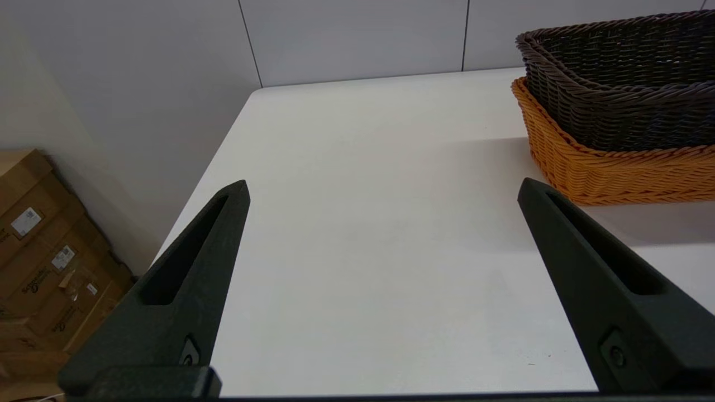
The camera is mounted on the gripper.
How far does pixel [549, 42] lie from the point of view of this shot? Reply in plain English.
Looks like 43.5 centimetres.

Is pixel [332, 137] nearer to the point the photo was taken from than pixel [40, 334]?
Yes.

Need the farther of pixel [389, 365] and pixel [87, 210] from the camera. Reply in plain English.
Pixel [87, 210] is further.

